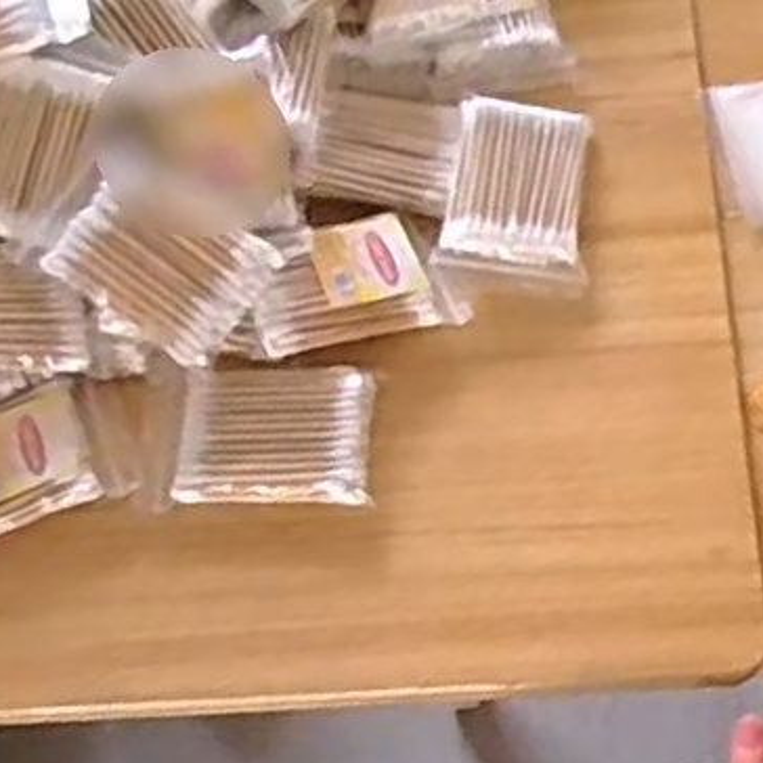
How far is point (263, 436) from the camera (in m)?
0.52
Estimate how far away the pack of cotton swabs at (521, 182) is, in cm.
56.7
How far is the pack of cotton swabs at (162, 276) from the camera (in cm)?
51.5
